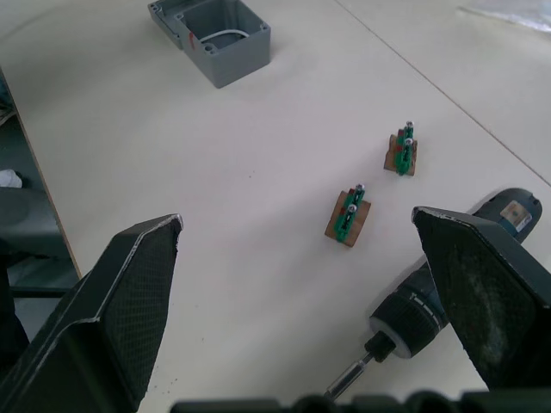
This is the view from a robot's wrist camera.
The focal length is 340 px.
Prompt: Point (418, 222) — depth?
Response: 10.3 cm.

Prompt: depth check: point (15, 221) beyond point (495, 378)? Reply YES or NO.
Response: YES.

Prompt: Find the distance between point (497, 329) and the camera.
Response: 6.7 cm.

